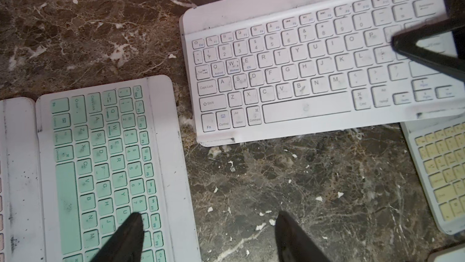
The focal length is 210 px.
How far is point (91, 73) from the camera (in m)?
0.25
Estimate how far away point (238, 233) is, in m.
0.23
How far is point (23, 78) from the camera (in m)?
0.24
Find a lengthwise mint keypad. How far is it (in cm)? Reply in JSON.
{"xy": [105, 172], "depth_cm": 22.4}
